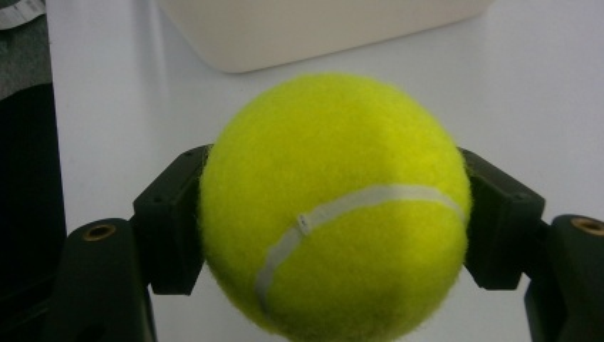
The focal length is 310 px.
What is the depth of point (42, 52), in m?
1.020
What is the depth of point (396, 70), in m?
0.251
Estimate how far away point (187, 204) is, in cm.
7.8
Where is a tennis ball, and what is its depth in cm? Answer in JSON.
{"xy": [334, 207], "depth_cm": 6.1}
